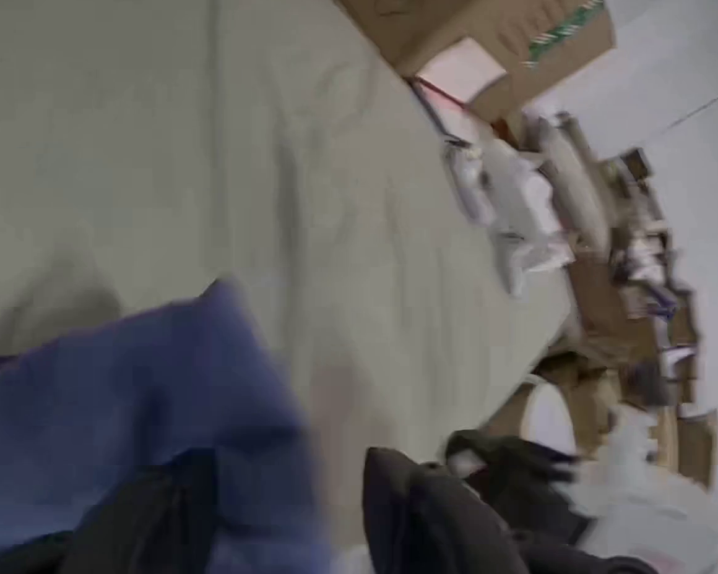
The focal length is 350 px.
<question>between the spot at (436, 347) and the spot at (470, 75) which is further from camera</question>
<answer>the spot at (470, 75)</answer>
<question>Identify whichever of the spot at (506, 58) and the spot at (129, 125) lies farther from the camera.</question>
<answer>the spot at (506, 58)</answer>
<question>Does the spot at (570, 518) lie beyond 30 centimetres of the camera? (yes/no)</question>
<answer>no</answer>
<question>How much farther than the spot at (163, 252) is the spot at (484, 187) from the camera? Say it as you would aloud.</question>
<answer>forty-six centimetres</answer>
